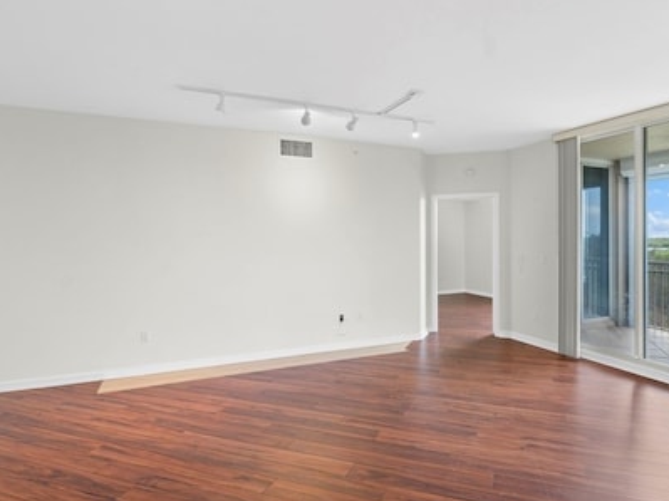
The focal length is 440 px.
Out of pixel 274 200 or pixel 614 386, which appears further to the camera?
pixel 274 200

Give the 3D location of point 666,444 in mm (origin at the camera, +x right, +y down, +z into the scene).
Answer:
(2307, 1346, 2853)

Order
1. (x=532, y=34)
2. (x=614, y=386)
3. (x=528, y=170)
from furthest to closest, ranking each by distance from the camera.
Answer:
(x=528, y=170) → (x=614, y=386) → (x=532, y=34)

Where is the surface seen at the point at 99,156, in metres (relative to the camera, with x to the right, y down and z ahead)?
(-2.37, -0.98, 4.81)

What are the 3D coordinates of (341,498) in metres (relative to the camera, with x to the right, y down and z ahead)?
(0.06, 1.36, 2.50)

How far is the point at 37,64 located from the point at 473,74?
3180 mm

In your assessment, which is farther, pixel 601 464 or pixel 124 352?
pixel 124 352

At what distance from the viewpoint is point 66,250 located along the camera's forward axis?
474 cm

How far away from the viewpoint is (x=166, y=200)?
503cm

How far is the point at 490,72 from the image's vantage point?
10.3 feet

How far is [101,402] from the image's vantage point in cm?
419

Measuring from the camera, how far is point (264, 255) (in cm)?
544

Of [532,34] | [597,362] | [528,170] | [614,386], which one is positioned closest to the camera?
[532,34]

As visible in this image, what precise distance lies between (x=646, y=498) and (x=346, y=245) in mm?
4106

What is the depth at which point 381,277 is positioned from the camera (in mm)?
6022

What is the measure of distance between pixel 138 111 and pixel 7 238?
5.59ft

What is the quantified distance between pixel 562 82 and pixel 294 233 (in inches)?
135

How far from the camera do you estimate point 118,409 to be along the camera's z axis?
4.02 meters

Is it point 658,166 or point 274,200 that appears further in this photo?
point 274,200

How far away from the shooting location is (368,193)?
5.88 metres

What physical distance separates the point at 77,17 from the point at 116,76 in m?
0.99

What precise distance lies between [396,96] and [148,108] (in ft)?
7.93

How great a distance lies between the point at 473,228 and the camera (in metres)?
10.5
